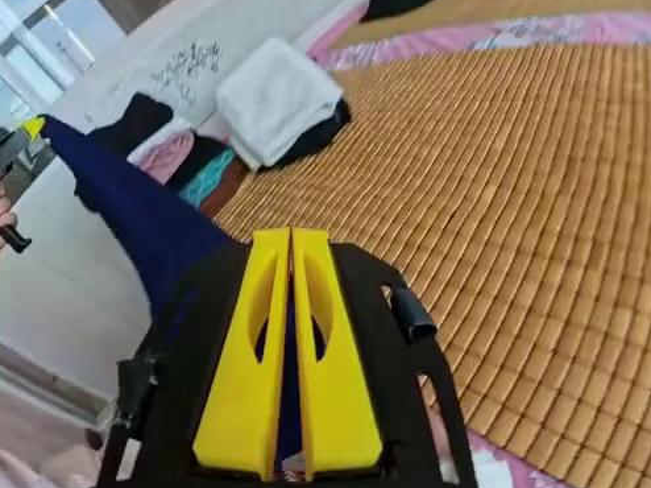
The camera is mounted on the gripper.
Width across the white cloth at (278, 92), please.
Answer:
26.5 cm
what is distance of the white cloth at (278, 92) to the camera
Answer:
84.0 cm
